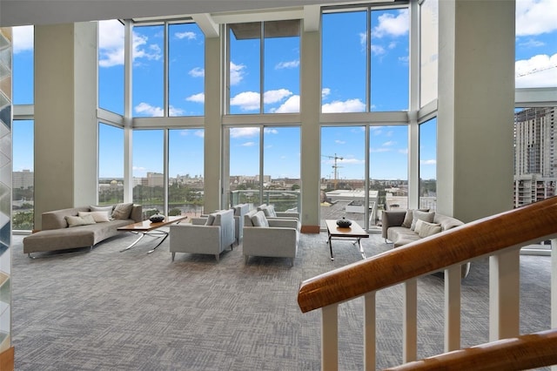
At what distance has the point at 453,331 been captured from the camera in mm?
515

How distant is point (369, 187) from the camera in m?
6.61

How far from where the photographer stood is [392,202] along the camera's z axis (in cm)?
656

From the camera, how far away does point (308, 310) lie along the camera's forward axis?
20.0 inches

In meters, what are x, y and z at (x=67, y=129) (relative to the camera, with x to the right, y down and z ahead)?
(-4.66, -1.24, 5.81)

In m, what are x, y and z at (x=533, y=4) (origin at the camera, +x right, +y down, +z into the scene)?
(4.29, -3.03, 4.41)

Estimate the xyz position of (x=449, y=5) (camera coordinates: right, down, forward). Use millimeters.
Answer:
(2947, -3096, 4531)

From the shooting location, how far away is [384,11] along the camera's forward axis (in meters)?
6.50

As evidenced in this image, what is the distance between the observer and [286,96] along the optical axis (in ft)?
22.5

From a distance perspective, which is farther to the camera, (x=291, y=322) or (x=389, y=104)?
(x=389, y=104)

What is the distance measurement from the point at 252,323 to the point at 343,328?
2.68ft

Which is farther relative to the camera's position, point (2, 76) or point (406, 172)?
point (406, 172)

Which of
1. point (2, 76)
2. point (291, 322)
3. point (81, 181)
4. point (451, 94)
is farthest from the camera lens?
point (81, 181)

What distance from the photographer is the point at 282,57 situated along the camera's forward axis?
271 inches

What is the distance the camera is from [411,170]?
6.39 m

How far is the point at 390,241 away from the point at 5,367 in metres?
5.65

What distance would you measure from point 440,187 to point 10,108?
5.80 metres

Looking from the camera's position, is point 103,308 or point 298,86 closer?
point 103,308

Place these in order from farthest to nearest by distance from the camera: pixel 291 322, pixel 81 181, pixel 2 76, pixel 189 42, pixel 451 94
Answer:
1. pixel 189 42
2. pixel 81 181
3. pixel 451 94
4. pixel 291 322
5. pixel 2 76

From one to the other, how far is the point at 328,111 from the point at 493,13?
3.38 meters

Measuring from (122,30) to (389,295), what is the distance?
8875 mm

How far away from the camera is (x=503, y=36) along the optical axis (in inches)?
167

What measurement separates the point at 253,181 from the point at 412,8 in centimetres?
572
